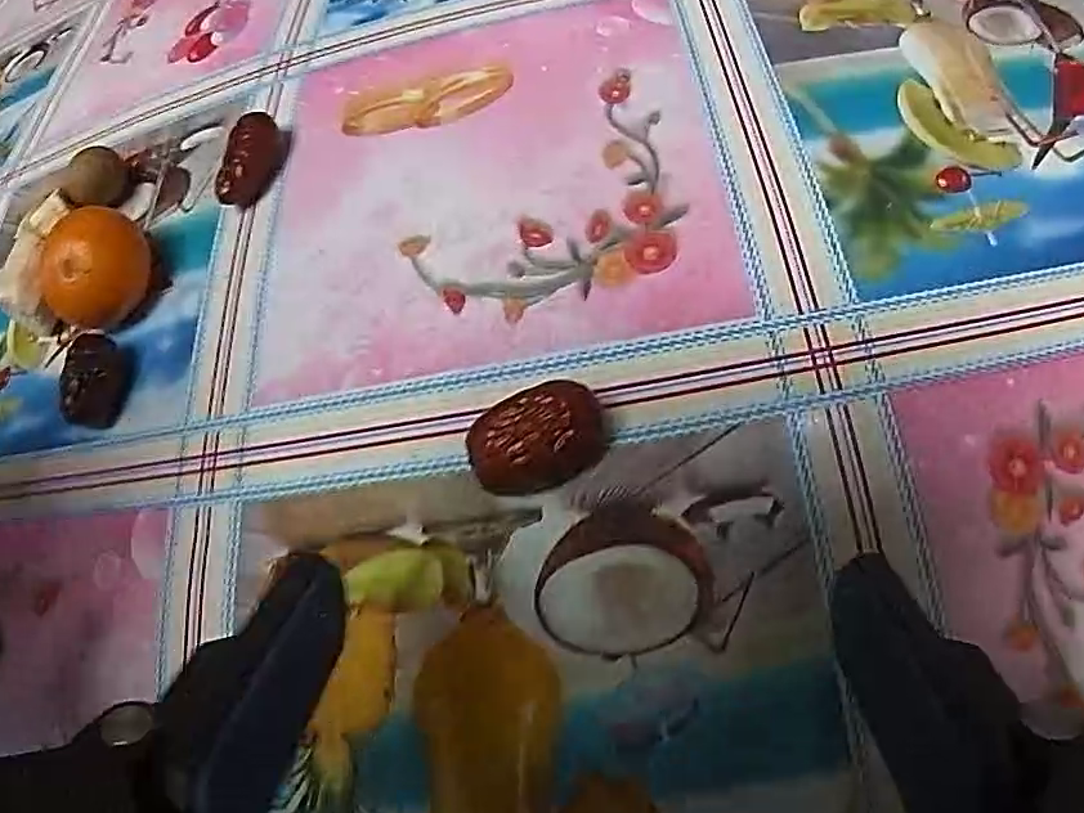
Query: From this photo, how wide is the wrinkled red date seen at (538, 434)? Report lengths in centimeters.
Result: 2
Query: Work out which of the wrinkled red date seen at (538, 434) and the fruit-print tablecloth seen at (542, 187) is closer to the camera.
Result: wrinkled red date
